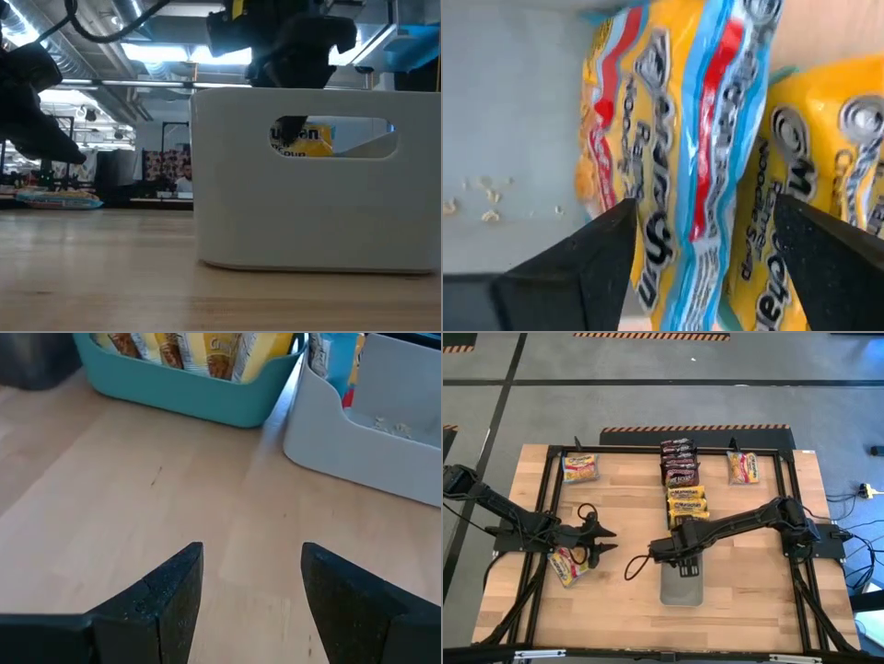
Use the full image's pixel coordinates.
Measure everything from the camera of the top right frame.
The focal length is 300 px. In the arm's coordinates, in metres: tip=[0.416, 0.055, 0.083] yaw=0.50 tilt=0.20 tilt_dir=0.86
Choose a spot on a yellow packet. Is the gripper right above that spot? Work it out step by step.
Yellow packet: pixel (683, 137)
Going straight down, the gripper lands at: (665, 155)
Gap right in the image ≈ -0.011 m (as if seen from straight overhead; perspective puts the point's pixel right of the landing spot)
Gap up in the image ≈ 0.032 m
Image right, in the arm's axes = (cos(yaw), sin(yaw)) = (cos(0.50), sin(0.50)) = (0.878, 0.479)
Image up, in the arm's axes = (-sin(yaw), cos(yaw)) = (-0.479, 0.878)
Move = gap right × image right + gap up × image up = -0.011 × (0.878, 0.479) + 0.032 × (-0.479, 0.878) = (-0.025, 0.023) m
Goal = tip + move = (0.416, 0.055) + (-0.025, 0.023) = (0.391, 0.078) m
Length of the move = √((-0.025)² + 0.023²) = 0.034 m
Lined up (within 0.02 m)? 0.034 ≥ 0.02, so no
